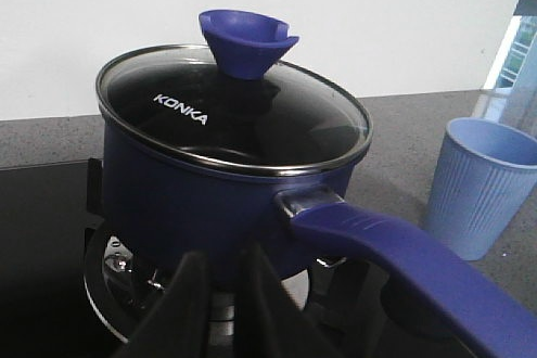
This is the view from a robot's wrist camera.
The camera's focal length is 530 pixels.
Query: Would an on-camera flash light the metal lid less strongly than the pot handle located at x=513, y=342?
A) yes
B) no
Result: A) yes
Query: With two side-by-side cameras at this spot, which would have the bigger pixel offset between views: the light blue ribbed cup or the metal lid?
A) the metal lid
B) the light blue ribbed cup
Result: A) the metal lid
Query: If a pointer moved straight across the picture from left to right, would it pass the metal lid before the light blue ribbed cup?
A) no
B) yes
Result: B) yes
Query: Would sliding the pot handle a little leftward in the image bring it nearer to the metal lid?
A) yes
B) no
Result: A) yes
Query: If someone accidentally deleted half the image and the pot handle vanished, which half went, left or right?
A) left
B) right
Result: B) right
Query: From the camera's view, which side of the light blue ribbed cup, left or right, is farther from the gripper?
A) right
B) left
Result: A) right
